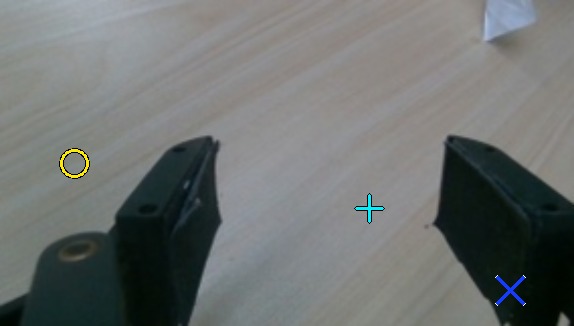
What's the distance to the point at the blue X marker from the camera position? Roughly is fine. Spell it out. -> Seven centimetres.
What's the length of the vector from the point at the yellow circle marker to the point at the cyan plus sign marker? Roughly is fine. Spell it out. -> Twelve centimetres.
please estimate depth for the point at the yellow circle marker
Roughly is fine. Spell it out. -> Sixteen centimetres.
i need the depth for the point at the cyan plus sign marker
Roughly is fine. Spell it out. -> Seventeen centimetres.
